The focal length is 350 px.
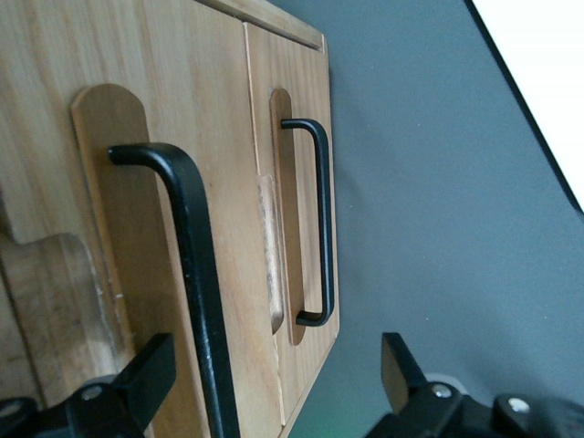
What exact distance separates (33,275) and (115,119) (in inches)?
2.38

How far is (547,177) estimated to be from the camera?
31.7 centimetres

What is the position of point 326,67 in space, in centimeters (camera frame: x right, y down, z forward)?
(3.1, -15.6, 35.9)

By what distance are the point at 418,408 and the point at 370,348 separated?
1.255 ft

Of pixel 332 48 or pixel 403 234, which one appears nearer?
pixel 332 48

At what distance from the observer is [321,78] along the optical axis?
345mm

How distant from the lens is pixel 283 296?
28.8 cm

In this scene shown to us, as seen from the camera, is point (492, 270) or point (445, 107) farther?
point (492, 270)

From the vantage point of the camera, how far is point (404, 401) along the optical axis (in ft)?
0.337

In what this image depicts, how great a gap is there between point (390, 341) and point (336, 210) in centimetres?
29.1

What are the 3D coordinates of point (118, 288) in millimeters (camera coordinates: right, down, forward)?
(-69, 27, 135)

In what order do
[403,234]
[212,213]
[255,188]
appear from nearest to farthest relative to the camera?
1. [212,213]
2. [255,188]
3. [403,234]

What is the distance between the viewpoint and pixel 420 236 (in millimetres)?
381

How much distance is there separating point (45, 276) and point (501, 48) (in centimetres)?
35.9

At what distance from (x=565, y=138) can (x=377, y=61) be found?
7.13 inches

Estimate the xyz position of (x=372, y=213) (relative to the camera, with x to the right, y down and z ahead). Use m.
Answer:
(0.086, -0.006, 0.395)

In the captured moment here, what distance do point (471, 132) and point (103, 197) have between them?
0.321 m

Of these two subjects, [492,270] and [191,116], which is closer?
[191,116]

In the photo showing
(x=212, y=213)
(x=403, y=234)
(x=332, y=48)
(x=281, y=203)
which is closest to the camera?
(x=212, y=213)

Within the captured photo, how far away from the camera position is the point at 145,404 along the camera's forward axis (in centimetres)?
11.6

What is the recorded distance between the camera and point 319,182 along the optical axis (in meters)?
0.261

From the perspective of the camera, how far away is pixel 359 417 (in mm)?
487

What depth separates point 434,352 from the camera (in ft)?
1.356
